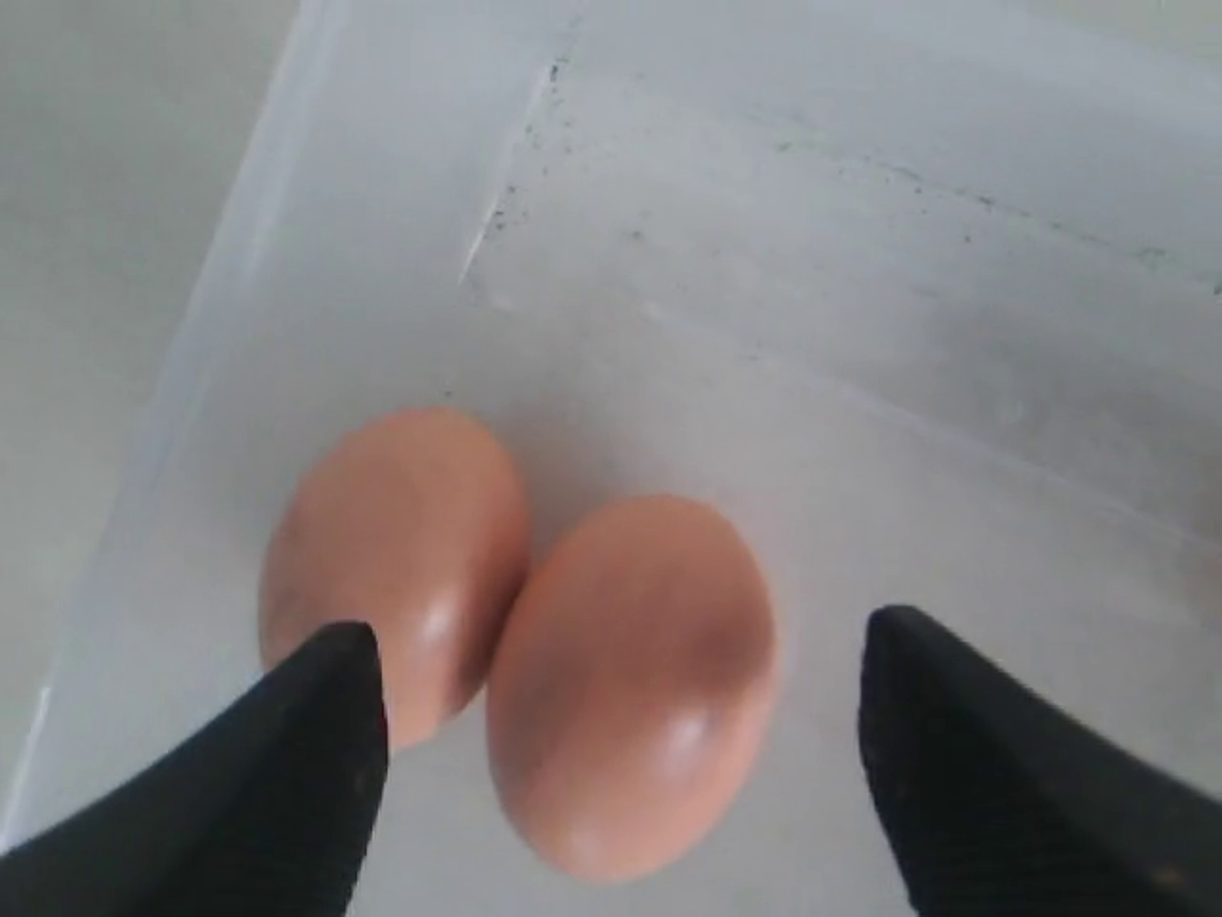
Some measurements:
* **width (the brown egg seen at (634, 669)):** 3.9 centimetres
* **the brown egg seen at (634, 669) depth value:** 12.7 centimetres
